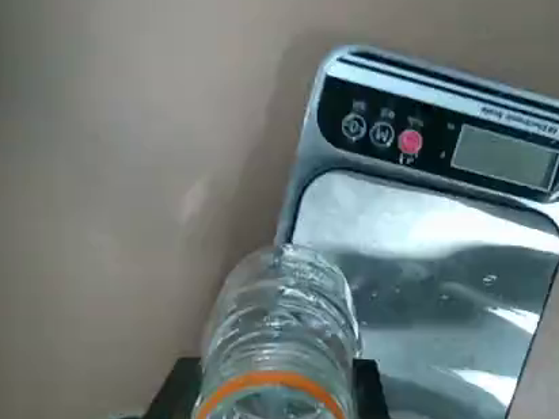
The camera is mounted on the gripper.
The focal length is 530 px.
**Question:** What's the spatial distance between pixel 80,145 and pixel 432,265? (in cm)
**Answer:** 18.8 cm

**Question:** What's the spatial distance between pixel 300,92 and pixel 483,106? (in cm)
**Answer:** 9.1 cm

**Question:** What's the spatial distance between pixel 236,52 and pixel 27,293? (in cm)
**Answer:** 17.0 cm

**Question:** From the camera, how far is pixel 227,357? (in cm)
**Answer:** 14.6 cm

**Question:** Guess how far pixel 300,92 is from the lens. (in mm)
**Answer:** 268 mm

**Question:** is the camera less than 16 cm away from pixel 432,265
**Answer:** no

